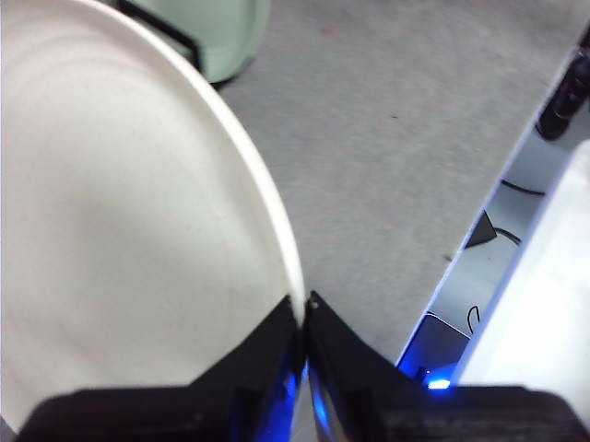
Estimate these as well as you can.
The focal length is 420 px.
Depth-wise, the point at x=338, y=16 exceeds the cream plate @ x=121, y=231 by 34 centimetres.
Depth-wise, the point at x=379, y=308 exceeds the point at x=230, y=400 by 33 centimetres.
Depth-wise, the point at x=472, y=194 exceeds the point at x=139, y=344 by 26 centimetres.
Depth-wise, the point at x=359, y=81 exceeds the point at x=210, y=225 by 33 centimetres.
